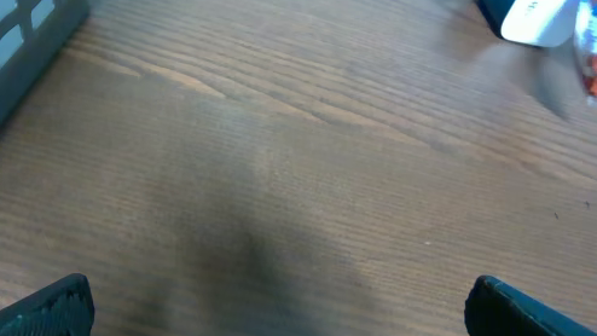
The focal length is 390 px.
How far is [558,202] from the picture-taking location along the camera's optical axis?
30.4 cm

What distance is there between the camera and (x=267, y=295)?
0.205 metres

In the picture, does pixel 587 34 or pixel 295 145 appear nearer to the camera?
pixel 295 145

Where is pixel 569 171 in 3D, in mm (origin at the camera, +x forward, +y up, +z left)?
(330, -2, -221)

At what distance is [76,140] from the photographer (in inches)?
8.94

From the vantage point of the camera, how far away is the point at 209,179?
236 mm

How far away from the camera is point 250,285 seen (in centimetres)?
20.5

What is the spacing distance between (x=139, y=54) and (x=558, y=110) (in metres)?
0.378

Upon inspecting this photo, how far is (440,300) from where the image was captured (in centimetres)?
23.0

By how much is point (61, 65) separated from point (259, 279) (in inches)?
7.79

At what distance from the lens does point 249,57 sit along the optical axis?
0.312 meters

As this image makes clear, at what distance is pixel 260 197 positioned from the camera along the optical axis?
0.238 metres

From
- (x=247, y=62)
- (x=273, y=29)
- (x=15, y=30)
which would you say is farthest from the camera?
(x=273, y=29)

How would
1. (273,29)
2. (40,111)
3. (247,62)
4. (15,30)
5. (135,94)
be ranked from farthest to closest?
(273,29)
(247,62)
(135,94)
(40,111)
(15,30)

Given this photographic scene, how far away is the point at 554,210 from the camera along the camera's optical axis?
29.8 centimetres

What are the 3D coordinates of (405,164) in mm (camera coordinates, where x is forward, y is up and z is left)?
(287, 2, -76)

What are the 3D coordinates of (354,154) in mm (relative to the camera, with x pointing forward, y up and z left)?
(280, 10, -39)

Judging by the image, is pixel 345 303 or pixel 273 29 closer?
pixel 345 303

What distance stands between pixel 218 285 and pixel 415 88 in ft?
0.784

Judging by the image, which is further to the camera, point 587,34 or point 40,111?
point 587,34

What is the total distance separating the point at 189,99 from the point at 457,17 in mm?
329

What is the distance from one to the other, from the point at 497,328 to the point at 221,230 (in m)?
0.158

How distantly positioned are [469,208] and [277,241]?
0.463 feet
